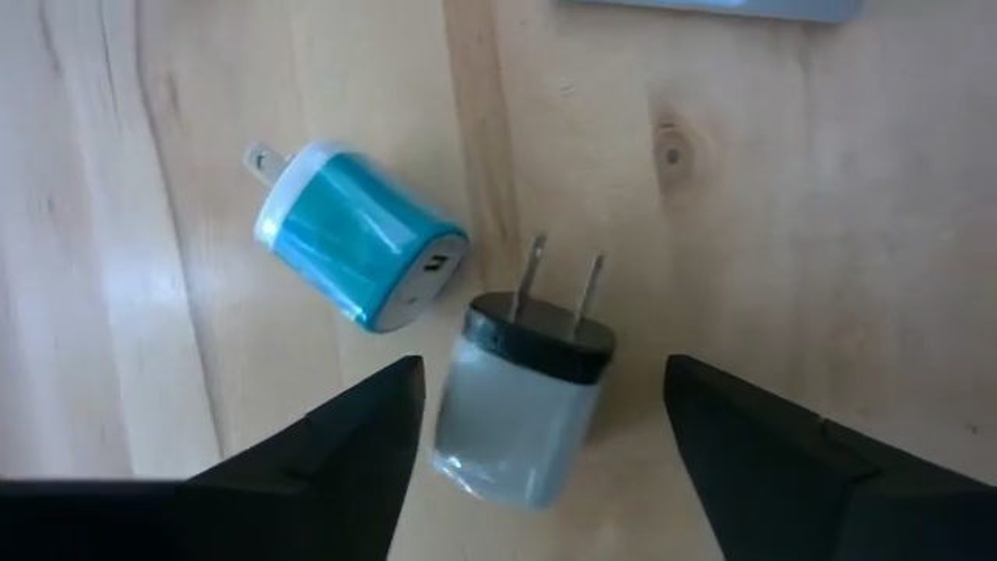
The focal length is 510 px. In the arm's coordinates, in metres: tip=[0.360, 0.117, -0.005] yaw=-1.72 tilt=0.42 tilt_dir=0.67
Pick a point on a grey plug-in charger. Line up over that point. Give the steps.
Grey plug-in charger: at (531, 349)
Where the gripper would land: (549, 372)
Error right in the image ≈ 0.002 m
Error up in the image ≈ 0.009 m
Image right, in the arm's axes = (cos(yaw), sin(yaw)) = (cos(-1.72), sin(-1.72)) = (-0.149, -0.989)
Image up, in the arm's axes = (-sin(yaw), cos(yaw)) = (0.989, -0.149)
Move = error right * image right + error up * image up = 0.002 * (-0.149, -0.989) + 0.009 * (0.989, -0.149) = (0.009, -0.003) m
Goal = tip + move = (0.360, 0.117) + (0.009, -0.003) = (0.369, 0.114) m
Distance to move = sqrt(0.009^2 + (-0.003)^2) = 0.009 m
Lined up before moving (within 0.02 m)? 0.009 < 0.02, so yes
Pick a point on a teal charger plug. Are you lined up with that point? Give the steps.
Teal charger plug: at (371, 246)
Where the gripper would land: (549, 372)
Error right in the image ≈ -0.030 m
Error up in the image ≈ 0.027 m
Image right, in the arm's axes = (cos(yaw), sin(yaw)) = (cos(-1.72), sin(-1.72)) = (-0.149, -0.989)
Image up, in the arm's axes = (-sin(yaw), cos(yaw)) = (0.989, -0.149)
Move = error right * image right + error up * image up = -0.030 * (-0.149, -0.989) + 0.027 * (0.989, -0.149) = (0.031, 0.026) m
Goal = tip + move = (0.360, 0.117) + (0.031, 0.026) = (0.391, 0.143) m
Distance to move = sqrt(0.031^2 + 0.026^2) = 0.040 m
Lined up (within 0.02 m)? 0.040 >= 0.02, so no
